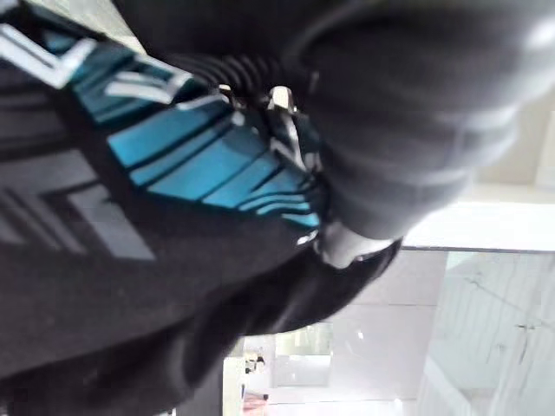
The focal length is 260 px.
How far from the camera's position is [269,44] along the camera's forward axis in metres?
0.075

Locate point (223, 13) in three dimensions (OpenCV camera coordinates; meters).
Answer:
(-0.021, -0.068, 0.087)

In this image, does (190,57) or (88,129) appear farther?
(190,57)

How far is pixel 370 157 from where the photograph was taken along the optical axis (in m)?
0.064

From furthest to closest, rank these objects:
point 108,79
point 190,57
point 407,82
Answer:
point 190,57, point 108,79, point 407,82

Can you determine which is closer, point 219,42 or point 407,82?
point 407,82

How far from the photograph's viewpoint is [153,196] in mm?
74

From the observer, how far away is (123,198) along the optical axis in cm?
7.2

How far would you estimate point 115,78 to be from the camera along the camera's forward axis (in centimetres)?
7.1

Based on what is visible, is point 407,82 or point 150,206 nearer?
point 407,82

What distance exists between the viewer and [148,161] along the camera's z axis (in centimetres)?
7.3

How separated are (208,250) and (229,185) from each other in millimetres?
22

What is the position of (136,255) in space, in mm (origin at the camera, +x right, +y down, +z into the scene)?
(-43, 11, 76)

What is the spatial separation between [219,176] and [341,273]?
75mm

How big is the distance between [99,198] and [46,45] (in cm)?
4.0

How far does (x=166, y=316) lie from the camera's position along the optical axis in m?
0.090

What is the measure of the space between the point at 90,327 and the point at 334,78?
99 mm

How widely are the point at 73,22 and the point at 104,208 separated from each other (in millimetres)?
49

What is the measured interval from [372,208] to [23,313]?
101 millimetres

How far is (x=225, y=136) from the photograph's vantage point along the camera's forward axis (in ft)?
0.269

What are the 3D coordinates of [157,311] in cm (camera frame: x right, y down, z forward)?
(-4.3, 3.1, 8.7)

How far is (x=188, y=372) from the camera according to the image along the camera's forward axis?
109 millimetres

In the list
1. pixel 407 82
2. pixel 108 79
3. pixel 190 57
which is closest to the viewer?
pixel 407 82
